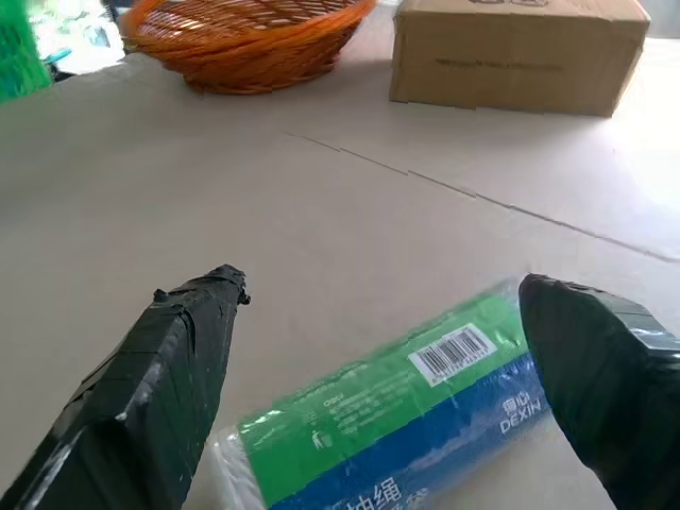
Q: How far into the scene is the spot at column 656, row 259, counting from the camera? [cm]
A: 24.6 cm, roughly.
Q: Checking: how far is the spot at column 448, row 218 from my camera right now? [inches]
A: Close to 11.2 in.
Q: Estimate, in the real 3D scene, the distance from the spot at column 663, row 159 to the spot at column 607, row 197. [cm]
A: About 7.6 cm, straight-line.
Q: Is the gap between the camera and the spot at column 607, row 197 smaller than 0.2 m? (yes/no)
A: No.
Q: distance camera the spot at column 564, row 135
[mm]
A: I'd say 350 mm.
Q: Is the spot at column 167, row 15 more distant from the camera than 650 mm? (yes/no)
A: No.
